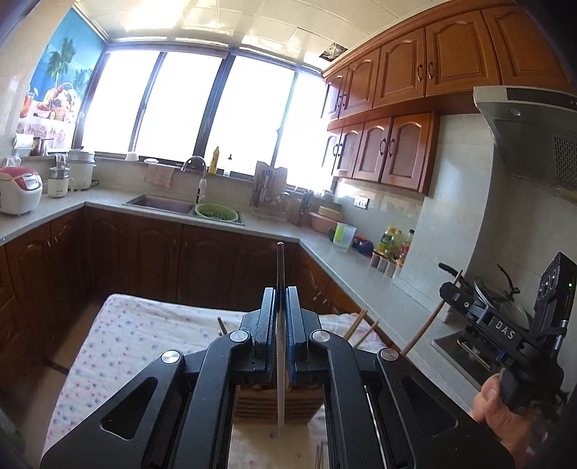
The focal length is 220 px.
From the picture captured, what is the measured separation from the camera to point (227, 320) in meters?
0.54

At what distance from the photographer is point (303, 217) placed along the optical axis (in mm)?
1782

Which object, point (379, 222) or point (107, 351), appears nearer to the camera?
point (107, 351)

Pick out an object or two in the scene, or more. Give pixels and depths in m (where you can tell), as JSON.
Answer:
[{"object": "sink", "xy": [162, 206]}, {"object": "thin metal chopstick", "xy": [280, 267]}, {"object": "slatted wooden utensil holder", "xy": [274, 404]}, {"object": "dotted white cloth", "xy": [119, 343], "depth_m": 0.340}]

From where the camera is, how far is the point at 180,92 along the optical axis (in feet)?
5.07

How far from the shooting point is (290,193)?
1.68 m

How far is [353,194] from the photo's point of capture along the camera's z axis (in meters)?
1.84

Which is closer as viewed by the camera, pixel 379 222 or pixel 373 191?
pixel 379 222

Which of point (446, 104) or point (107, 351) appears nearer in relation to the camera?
point (107, 351)

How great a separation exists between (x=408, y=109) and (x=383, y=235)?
78.4cm

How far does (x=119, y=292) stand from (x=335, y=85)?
2.28m

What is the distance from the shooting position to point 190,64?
147.0 cm

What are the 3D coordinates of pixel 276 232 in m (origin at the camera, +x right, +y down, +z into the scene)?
(-0.006, -0.031, 1.420)

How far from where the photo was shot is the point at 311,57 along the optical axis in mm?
1489

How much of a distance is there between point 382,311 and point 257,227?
919 millimetres

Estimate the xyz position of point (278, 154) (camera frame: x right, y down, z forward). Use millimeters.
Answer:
(8, -746, 1928)

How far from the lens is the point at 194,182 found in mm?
1624

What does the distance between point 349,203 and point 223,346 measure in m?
1.96
